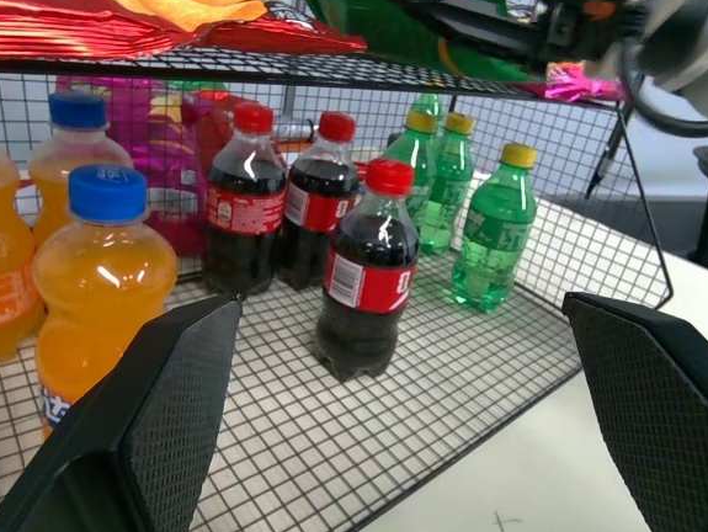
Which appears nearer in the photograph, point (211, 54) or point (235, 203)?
point (211, 54)

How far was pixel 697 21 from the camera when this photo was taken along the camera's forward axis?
219 mm

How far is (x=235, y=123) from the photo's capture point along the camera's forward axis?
34.4 centimetres

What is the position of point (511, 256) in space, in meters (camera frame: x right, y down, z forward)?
(0.143, -0.008, 0.436)

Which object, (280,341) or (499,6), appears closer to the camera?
(499,6)

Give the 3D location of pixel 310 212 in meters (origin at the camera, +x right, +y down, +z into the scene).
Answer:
(-0.035, -0.043, 0.391)

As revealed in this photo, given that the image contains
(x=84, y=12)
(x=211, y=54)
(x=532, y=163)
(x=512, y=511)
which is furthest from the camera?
(x=532, y=163)

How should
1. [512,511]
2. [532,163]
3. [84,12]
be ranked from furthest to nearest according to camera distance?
1. [532,163]
2. [512,511]
3. [84,12]

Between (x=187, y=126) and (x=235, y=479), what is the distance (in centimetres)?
35.2

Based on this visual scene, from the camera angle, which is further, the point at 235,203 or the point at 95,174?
the point at 235,203

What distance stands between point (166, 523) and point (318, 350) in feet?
1.005

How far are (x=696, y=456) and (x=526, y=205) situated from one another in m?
0.381

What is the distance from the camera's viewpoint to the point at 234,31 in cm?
15.4

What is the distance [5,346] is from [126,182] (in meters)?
0.179

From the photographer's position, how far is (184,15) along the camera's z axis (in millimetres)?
158

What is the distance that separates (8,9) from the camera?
0.119m

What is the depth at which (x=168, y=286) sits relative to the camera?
0.219m

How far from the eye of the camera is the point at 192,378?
0.250 ft

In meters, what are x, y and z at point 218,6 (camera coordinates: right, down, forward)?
(-0.047, -0.091, 0.167)

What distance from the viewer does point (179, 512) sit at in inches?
2.77

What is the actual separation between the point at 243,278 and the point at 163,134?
0.170 metres

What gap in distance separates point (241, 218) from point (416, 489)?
219mm

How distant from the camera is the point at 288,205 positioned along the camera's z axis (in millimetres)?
393
